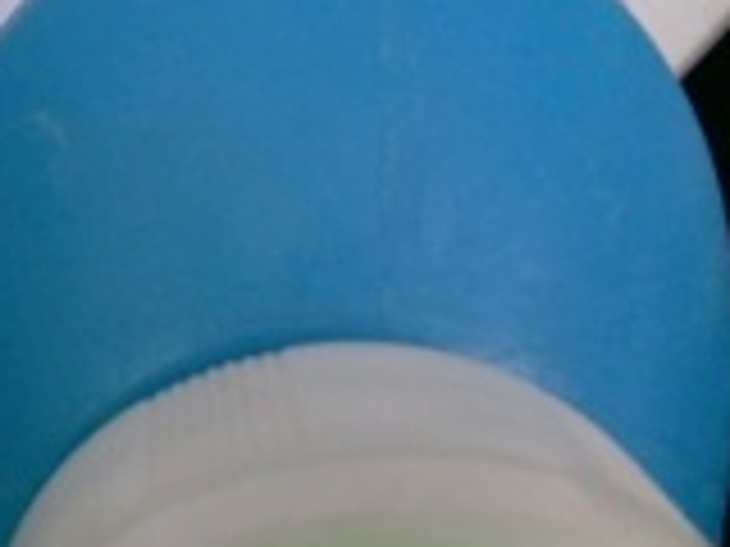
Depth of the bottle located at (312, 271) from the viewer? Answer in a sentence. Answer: The camera's distance to the bottle located at (312, 271) comes out to 3.2 inches.
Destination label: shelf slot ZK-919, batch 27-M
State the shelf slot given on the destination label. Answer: ZK-919
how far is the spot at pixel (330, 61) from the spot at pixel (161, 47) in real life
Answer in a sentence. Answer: As the crow flies, the spot at pixel (161, 47) to the spot at pixel (330, 61) is 0.6 inches.
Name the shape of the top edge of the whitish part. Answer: A curved arc
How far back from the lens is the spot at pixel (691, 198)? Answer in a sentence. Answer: Looking through the camera, the spot at pixel (691, 198) is about 4.0 inches away.
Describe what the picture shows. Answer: A blurry close-up shows a smooth, rounded blue object with a whitish, curved, partly ridged piece in front of it.
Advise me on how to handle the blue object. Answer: Grip it gently but firmly around its smooth sides so that it doesn't slip.
